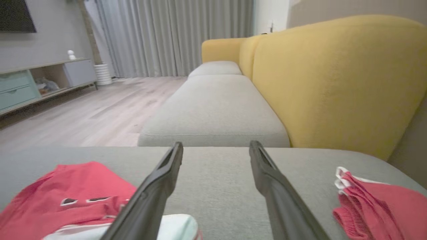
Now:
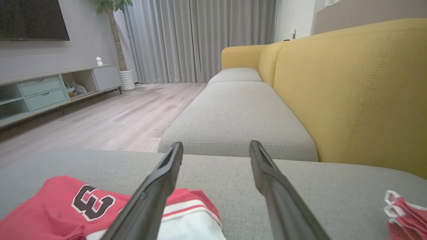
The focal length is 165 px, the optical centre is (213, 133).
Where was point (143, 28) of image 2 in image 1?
[118, 19]
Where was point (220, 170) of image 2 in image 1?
[197, 159]
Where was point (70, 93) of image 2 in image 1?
[41, 90]
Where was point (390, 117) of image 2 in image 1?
[349, 105]
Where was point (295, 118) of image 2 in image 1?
[270, 109]
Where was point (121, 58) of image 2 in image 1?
[95, 51]
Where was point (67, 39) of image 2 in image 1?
[34, 31]
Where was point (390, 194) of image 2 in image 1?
[340, 170]
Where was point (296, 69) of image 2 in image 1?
[271, 62]
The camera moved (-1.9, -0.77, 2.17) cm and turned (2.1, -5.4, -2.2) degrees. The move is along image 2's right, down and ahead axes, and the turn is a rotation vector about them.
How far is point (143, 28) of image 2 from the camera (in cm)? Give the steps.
Same point in image 1: (118, 19)
Lens distortion: small
With the camera's turn undone = (118, 19) rotated by (-2.1, 5.4, 2.2) degrees = (144, 30)
Disparity in y = 30 − 28 = 2 px, too small to triangulate
Depth by eye ≈ 332.1 cm
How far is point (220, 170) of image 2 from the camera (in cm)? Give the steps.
Same point in image 1: (197, 159)
Lens distortion: small
With the camera's turn undone = (197, 159) rotated by (-2.1, 5.4, 2.2) degrees = (211, 165)
Disparity in x = 211 − 220 = -9 px, too small to triangulate
Depth by eye ≈ 35.0 cm
